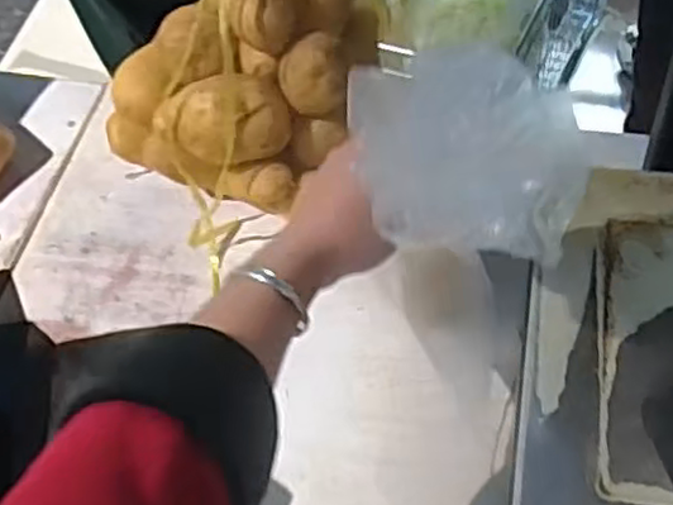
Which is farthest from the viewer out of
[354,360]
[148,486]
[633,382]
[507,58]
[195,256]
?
[195,256]

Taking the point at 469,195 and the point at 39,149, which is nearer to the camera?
the point at 469,195

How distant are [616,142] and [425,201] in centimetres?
54.7

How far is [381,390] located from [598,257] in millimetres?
230

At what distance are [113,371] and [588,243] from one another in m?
0.33

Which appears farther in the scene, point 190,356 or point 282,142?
point 282,142

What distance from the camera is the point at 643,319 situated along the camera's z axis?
1.763 ft

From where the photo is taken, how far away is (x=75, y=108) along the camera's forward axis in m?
0.91

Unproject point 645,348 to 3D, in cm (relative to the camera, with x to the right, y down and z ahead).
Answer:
(20.6, 6.4, 53.0)

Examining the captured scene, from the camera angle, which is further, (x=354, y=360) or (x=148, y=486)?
(x=354, y=360)

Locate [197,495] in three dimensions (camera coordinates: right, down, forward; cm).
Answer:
(-5.6, 10.1, 36.7)

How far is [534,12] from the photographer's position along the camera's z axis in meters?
1.00

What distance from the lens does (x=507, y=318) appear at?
61.5 centimetres

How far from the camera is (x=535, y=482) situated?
19.81 inches

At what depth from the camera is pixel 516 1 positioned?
960 millimetres

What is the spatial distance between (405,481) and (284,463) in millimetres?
101

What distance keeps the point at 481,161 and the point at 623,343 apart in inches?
7.78

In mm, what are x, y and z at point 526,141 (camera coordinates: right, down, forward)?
(96, -56, 406)

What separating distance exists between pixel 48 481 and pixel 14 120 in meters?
0.64

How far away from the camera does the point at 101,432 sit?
0.36 metres

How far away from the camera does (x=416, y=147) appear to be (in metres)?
0.41

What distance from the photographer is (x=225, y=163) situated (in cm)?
73.5

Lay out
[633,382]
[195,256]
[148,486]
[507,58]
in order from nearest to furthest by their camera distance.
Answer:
[148,486], [507,58], [633,382], [195,256]
